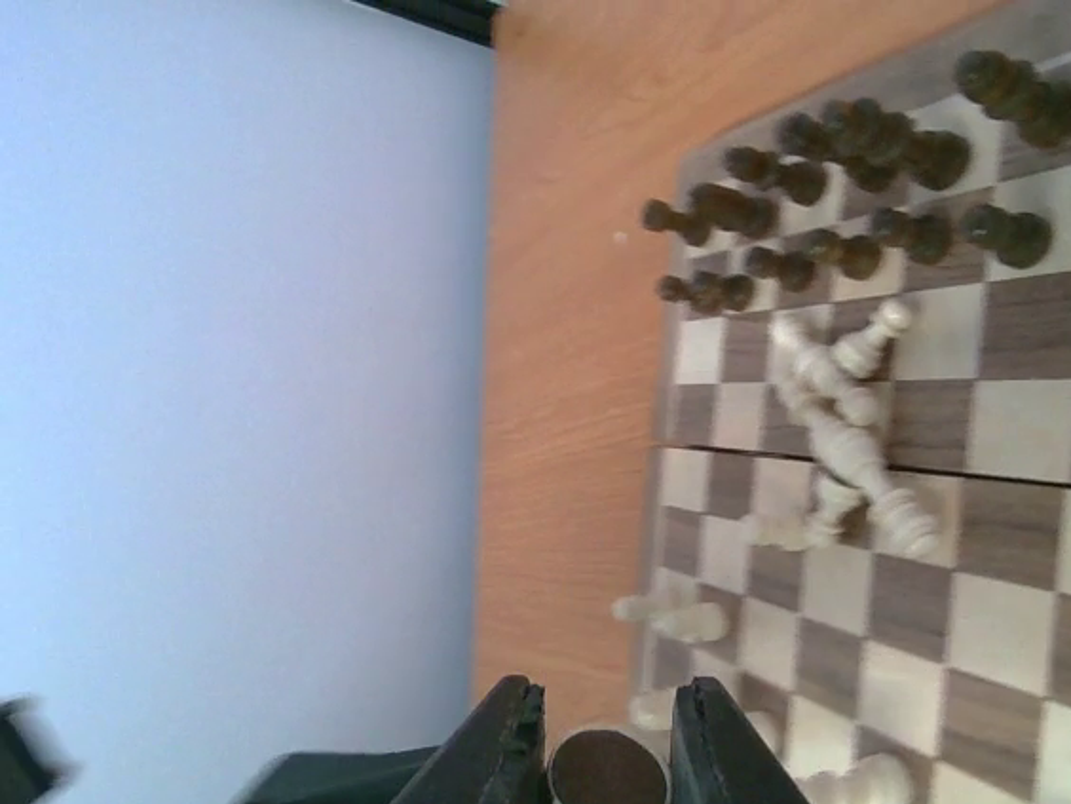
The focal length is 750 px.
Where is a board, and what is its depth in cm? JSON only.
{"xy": [1032, 664], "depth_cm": 20.4}
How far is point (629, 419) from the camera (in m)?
0.436
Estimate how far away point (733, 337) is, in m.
0.323
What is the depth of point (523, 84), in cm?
61.2
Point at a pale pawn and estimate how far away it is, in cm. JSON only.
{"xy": [859, 352], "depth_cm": 24.8}
